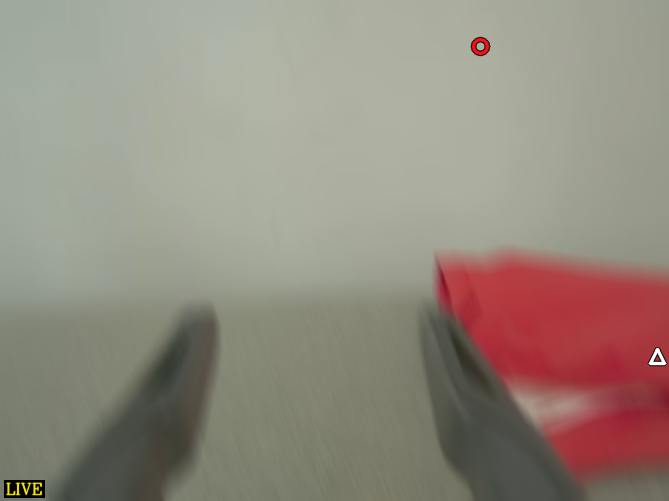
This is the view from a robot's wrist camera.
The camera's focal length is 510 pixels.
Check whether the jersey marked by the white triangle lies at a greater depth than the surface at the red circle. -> nope
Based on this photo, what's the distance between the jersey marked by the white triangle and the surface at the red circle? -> Approximately 0.30 m.
